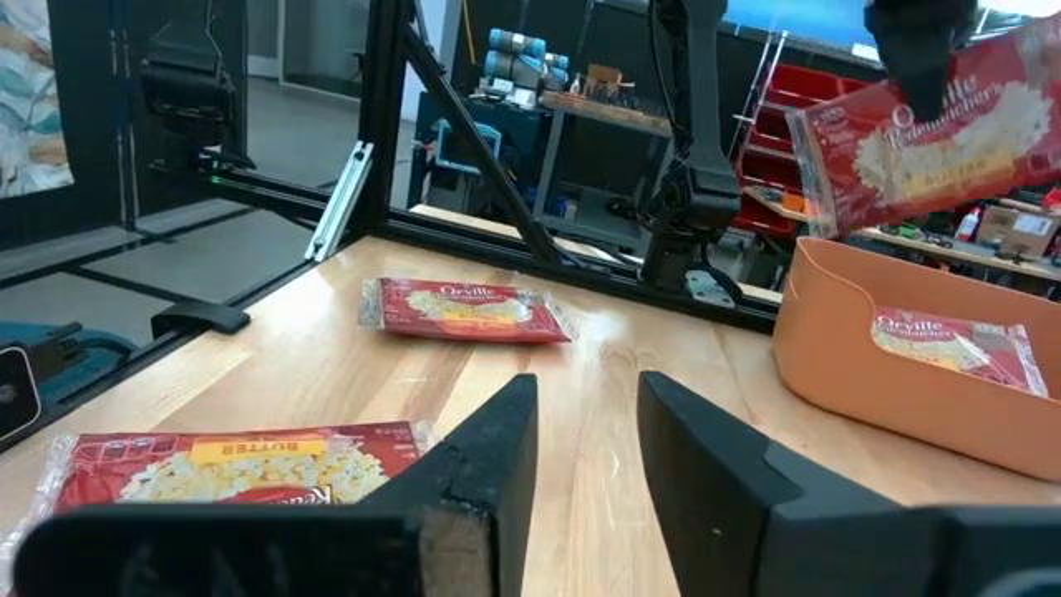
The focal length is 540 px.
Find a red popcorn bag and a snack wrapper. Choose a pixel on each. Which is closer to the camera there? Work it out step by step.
Red popcorn bag: at (418, 307), depth: about 44.7 cm
Snack wrapper: at (322, 465), depth: about 26.7 cm
Comparison: 26.7 < 44.7
Closer: snack wrapper
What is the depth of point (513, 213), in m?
0.60
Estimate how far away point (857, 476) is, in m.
0.38
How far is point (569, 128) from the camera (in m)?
2.68
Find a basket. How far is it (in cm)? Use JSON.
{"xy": [937, 405], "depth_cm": 42.4}
